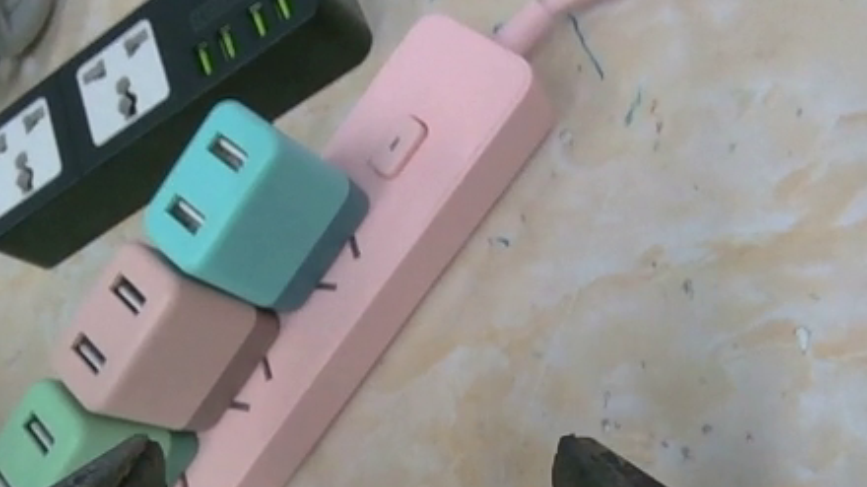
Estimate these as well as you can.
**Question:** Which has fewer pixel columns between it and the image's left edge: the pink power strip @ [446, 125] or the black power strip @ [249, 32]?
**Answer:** the black power strip

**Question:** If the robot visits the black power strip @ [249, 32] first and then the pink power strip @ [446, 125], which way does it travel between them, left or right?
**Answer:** right

